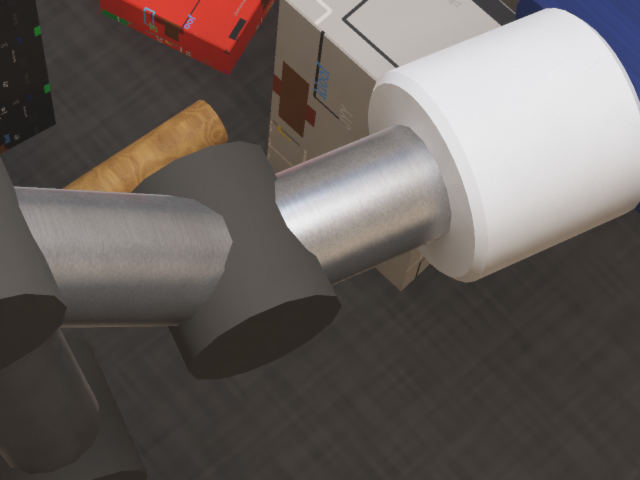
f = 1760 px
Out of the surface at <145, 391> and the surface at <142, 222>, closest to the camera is the surface at <142, 222>.
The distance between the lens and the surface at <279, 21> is 29 inches.
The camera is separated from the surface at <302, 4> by 29 inches.
